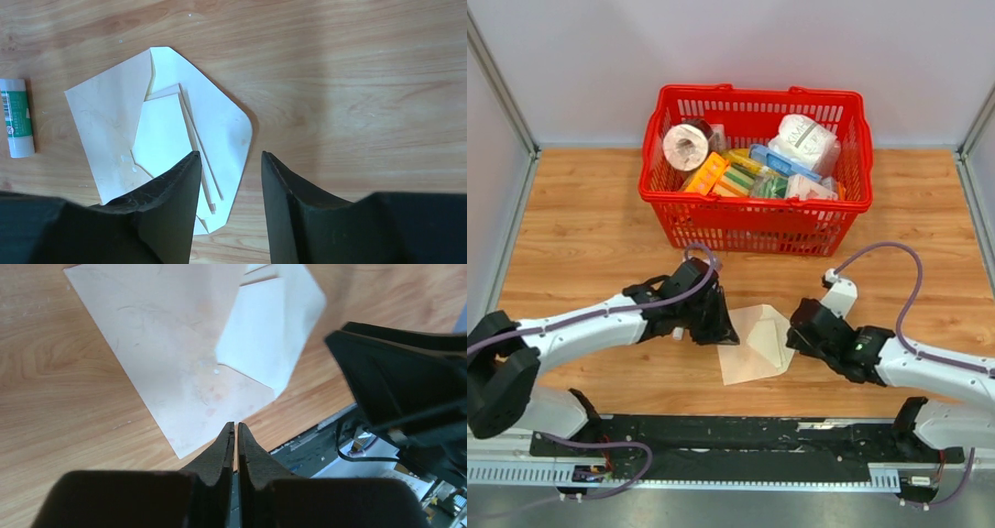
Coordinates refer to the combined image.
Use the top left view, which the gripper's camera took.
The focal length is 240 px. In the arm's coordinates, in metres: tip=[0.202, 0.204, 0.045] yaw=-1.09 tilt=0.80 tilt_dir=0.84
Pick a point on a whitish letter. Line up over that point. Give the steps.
Whitish letter: pixel (160, 132)
Spot straight below the gripper: (238, 148)
Error right in the picture ≈ -0.068 m
Error up in the picture ≈ 0.010 m
Picture right, in the arm's axes = (cos(yaw), sin(yaw)) = (cos(-1.09), sin(-1.09)) = (0.462, -0.887)
Picture up, in the arm's axes = (-sin(yaw), cos(yaw)) = (0.887, 0.462)
Move = error right × picture right + error up × picture up = -0.068 × (0.462, -0.887) + 0.010 × (0.887, 0.462) = (-0.023, 0.065) m
New position = tip + move = (0.202, 0.204) + (-0.023, 0.065) = (0.179, 0.269) m
Length of the move = √((-0.023)² + 0.065²) = 0.069 m
Lined up to begin with (within 0.02 m)? 0.069 ≥ 0.02, so no
